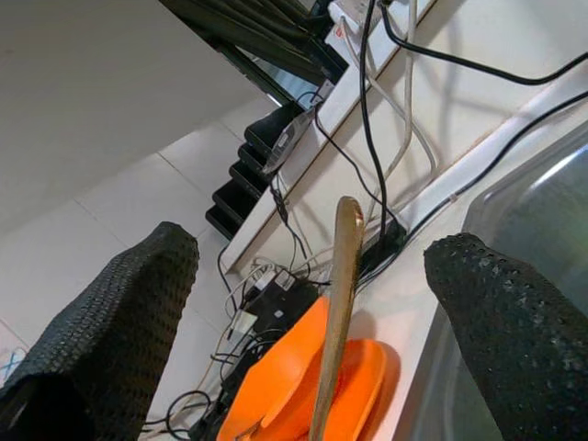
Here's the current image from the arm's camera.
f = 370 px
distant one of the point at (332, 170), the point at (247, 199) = point at (247, 199)
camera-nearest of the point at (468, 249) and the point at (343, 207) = point at (468, 249)
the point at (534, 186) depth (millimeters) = 377
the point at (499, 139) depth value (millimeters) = 480
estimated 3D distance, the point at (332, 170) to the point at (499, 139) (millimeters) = 262
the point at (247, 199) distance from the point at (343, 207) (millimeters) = 800
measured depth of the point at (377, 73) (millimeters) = 490
